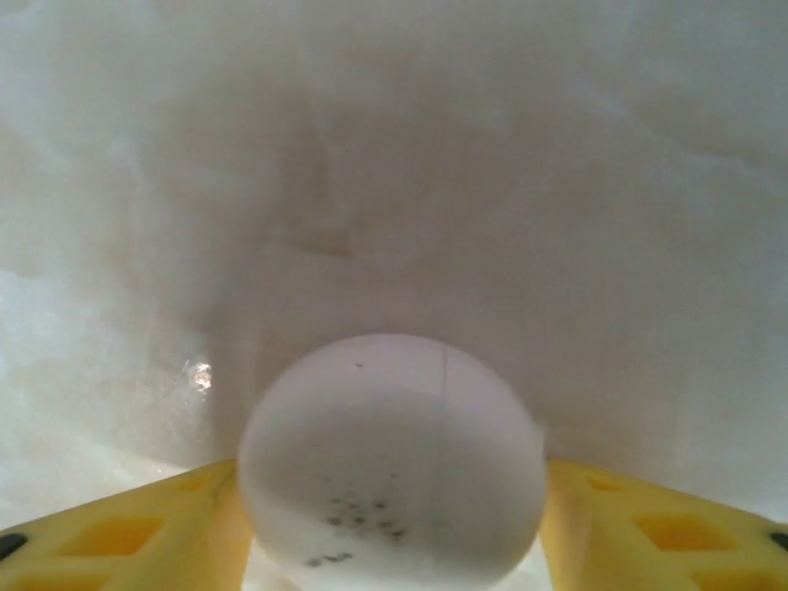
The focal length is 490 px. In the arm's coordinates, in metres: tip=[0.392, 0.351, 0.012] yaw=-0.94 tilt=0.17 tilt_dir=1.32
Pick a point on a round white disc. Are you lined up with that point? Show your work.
Round white disc: at (392, 456)
Spot straight below the gripper: (397, 483)
Offset right in the image ≈ 0.001 m
Offset up in the image ≈ 0.020 m
Image right, in the arm's axes = (cos(yaw), sin(yaw)) = (cos(-0.94), sin(-0.94)) = (0.590, -0.808)
Image up, in the arm's axes = (-sin(yaw), cos(yaw)) = (0.808, 0.590)
Move = offset right × image right + offset up × image up = 0.001 × (0.590, -0.808) + 0.020 × (0.808, 0.590) = (0.017, 0.011) m
Target = tip + move = (0.392, 0.351) + (0.017, 0.011) = (0.409, 0.362) m
Length of the move = √(0.017² + 0.011²) = 0.02025 m
Lined up (within 0.02 m)? 0.02025 ≥ 0.02, so no
